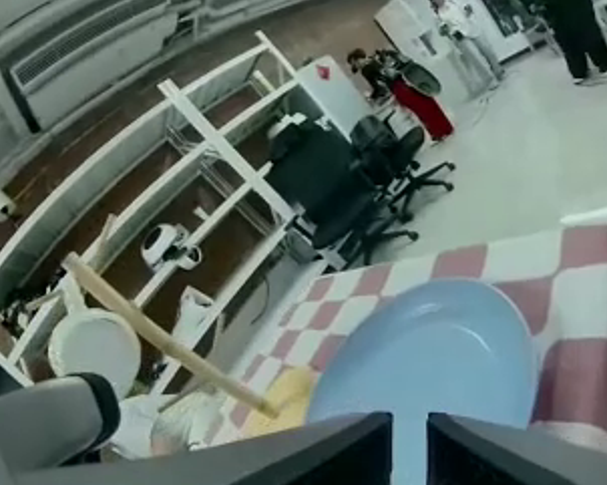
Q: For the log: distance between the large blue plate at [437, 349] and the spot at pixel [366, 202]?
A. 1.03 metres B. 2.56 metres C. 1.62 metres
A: C. 1.62 metres
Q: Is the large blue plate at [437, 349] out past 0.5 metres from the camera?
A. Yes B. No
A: B. No
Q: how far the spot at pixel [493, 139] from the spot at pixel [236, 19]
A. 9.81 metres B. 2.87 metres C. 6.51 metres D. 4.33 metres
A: B. 2.87 metres
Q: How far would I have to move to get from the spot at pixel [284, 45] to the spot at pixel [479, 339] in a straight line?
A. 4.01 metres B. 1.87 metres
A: A. 4.01 metres
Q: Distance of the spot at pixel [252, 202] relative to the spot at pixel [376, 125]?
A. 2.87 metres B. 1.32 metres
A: B. 1.32 metres
